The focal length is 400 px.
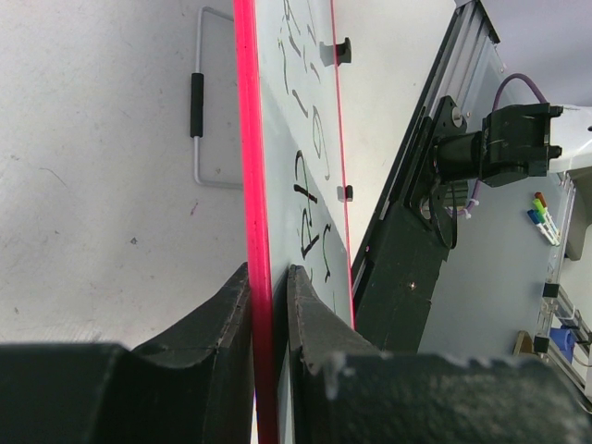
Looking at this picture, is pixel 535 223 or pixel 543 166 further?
pixel 535 223

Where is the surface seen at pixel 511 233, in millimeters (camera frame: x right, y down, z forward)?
(394, 21, 736)

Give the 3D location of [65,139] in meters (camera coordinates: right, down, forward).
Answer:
(-0.159, -0.057, 0.270)

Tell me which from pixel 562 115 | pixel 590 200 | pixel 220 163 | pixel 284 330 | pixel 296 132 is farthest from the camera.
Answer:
pixel 590 200

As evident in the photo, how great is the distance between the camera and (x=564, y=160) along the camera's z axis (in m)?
0.436

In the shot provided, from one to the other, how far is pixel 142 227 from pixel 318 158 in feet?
0.508

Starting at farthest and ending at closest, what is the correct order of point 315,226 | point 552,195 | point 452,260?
point 552,195
point 452,260
point 315,226

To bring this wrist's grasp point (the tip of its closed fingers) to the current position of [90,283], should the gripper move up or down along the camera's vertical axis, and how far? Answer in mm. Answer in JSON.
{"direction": "down", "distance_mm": 25}

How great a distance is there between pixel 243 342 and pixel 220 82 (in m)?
0.299

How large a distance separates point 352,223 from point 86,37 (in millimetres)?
307

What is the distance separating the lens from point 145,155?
1.004 feet

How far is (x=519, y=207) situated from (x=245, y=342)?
2.593 feet

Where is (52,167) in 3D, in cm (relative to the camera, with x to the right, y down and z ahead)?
(-16.4, -3.6, 26.4)

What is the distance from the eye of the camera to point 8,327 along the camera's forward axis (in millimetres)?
245

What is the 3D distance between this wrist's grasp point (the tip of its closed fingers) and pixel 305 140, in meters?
0.073

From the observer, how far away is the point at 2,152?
0.246 m

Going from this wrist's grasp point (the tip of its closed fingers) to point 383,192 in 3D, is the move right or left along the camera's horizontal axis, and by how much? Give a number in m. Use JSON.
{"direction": "right", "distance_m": 0.116}

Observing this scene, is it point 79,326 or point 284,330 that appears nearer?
point 284,330

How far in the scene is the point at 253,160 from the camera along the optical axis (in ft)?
0.377

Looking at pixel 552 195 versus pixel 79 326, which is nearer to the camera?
pixel 79 326

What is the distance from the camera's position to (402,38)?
0.533m

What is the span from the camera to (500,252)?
0.703 meters

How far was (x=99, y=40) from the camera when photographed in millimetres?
286

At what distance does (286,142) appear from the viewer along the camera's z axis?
14.7 cm

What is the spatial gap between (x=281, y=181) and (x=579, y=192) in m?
2.625

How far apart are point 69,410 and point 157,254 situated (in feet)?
0.962

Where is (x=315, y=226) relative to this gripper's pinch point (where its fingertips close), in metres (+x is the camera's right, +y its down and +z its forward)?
(0.019, -0.017, 0.054)
